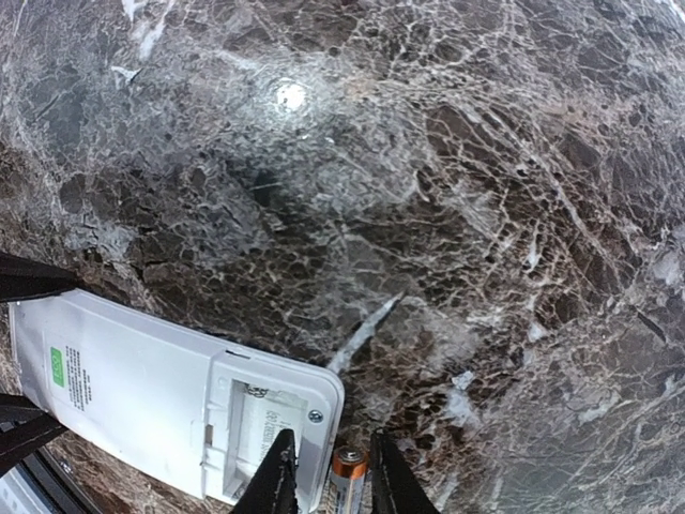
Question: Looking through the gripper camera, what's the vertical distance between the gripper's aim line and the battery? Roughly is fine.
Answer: down: 10 millimeters

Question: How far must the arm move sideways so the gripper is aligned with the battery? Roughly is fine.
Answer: right: 5 millimeters

